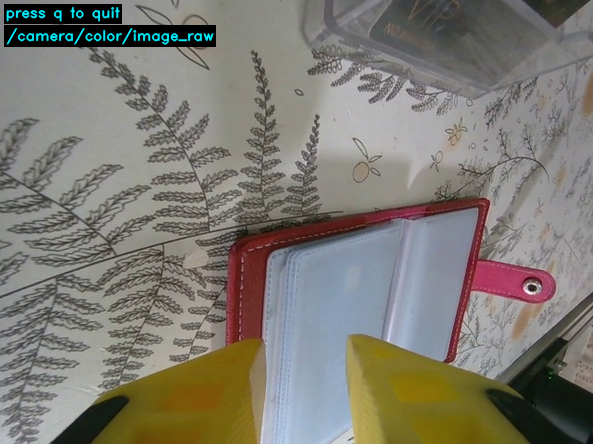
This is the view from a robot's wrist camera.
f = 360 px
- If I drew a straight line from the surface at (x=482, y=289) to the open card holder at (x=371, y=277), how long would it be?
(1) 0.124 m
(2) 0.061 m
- (1) 0.124 m
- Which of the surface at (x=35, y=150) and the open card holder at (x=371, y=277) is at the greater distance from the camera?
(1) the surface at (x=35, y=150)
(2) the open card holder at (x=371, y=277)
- (2) the open card holder at (x=371, y=277)
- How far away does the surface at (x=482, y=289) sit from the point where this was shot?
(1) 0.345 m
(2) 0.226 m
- (2) 0.226 m
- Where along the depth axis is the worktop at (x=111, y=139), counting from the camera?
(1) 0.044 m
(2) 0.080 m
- (2) 0.080 m
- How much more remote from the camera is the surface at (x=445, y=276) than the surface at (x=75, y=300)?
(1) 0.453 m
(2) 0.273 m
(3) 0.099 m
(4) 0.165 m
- (3) 0.099 m
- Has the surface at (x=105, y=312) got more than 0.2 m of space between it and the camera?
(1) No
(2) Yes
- (1) No
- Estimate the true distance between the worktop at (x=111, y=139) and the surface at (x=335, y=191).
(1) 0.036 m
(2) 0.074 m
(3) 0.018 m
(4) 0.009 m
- (2) 0.074 m
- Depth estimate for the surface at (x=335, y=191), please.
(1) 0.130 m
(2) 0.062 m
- (1) 0.130 m
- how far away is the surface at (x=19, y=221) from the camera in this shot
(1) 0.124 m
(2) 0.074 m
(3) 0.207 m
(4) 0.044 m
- (2) 0.074 m
